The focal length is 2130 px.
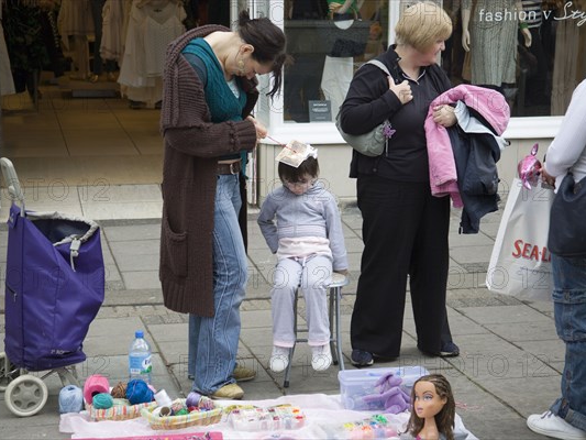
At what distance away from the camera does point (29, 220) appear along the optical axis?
31.8ft

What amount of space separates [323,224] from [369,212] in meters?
0.47

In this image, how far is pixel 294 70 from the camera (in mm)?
18181

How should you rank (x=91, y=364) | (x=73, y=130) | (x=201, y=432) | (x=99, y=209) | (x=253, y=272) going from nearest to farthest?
1. (x=201, y=432)
2. (x=91, y=364)
3. (x=253, y=272)
4. (x=99, y=209)
5. (x=73, y=130)

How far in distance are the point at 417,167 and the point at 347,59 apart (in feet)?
24.4

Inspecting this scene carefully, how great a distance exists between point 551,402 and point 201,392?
168 cm

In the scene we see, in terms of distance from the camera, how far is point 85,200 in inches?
711

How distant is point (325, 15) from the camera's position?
59.3 feet

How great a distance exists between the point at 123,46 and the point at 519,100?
9.42 meters

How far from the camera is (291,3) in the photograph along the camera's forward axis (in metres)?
17.8

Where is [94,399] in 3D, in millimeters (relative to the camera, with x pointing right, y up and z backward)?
(-896, -809, -9568)

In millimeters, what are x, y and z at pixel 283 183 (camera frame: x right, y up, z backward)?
(-50, 186, -10748)

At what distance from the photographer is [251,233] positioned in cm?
1677

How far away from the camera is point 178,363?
11287 mm

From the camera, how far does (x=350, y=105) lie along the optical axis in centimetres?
1082

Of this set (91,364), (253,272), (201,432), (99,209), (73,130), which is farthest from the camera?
(73,130)

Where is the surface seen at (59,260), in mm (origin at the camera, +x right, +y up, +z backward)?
(-1049, -181, -9568)

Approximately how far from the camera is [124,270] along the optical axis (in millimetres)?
14803

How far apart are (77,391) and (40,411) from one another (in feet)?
0.75

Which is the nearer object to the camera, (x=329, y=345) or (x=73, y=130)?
(x=329, y=345)

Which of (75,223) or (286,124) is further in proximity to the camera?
(286,124)

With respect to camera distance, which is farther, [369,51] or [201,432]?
[369,51]

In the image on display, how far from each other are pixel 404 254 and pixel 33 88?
17023 mm
